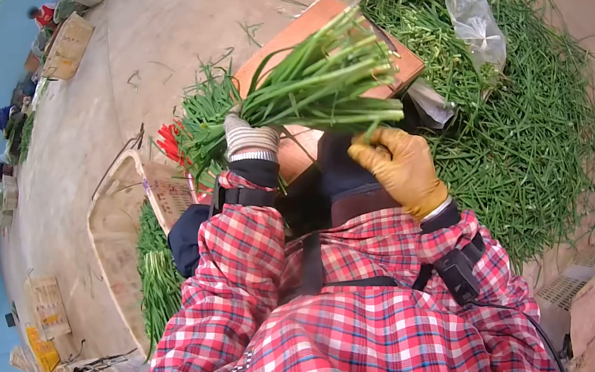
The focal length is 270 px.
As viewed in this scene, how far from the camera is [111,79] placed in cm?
123.8

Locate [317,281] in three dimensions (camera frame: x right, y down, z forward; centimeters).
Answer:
(2.6, 12.7, 33.9)

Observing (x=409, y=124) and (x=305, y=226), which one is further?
(x=305, y=226)

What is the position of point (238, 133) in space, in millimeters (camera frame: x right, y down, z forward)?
(-81, -72, 353)

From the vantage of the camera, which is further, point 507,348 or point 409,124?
point 409,124

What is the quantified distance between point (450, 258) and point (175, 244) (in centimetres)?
51.3

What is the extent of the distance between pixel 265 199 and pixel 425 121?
58.4 centimetres

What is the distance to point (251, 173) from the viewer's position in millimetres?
335

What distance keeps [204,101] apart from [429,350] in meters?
0.711

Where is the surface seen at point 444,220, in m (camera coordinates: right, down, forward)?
(0.175, 0.041, 0.282)

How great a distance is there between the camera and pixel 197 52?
1.074 metres

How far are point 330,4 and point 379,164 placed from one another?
0.580 m

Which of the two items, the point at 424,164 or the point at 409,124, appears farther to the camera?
the point at 409,124

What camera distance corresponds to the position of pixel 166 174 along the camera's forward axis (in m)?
0.819

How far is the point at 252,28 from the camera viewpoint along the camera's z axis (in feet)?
3.294

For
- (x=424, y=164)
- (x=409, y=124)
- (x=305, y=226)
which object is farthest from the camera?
(x=305, y=226)

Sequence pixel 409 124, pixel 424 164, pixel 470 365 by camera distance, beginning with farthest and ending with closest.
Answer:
pixel 409 124
pixel 424 164
pixel 470 365

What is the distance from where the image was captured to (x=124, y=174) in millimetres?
766

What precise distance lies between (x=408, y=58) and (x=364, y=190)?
13.55 inches

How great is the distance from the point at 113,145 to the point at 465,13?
167.9 centimetres

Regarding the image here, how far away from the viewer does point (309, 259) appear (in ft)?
1.237

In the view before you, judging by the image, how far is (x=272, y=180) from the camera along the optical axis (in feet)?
1.157

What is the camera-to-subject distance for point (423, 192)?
27.8 centimetres
